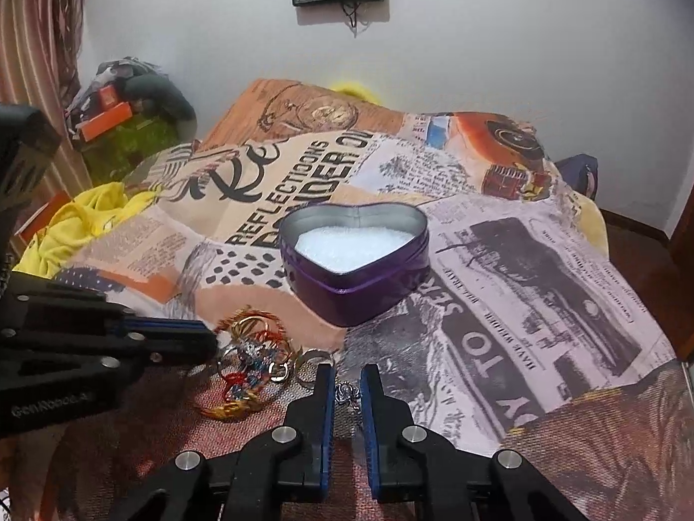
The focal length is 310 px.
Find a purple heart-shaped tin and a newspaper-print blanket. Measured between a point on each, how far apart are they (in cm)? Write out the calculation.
Purple heart-shaped tin: pixel (350, 299), depth ≈ 15.9 cm
Newspaper-print blanket: pixel (525, 344), depth ≈ 14.5 cm
Difference in the image plane ≈ 9.8 cm
Depth difference = 15.9 - 14.5 = 1.4 cm
Straight-line distance = sqrt(difference in the image plane^2 + depth difference^2) = sqrt(9.8^2 + 1.4^2) = 9.9 cm
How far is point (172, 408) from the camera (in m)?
0.134
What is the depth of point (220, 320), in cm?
18.4
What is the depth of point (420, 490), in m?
0.064
